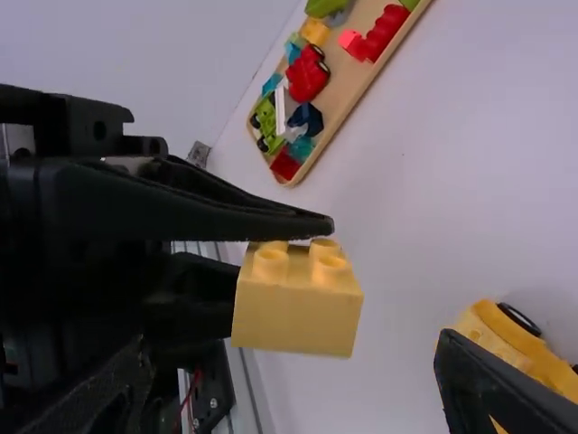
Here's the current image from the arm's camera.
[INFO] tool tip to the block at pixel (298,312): 0.012 m.
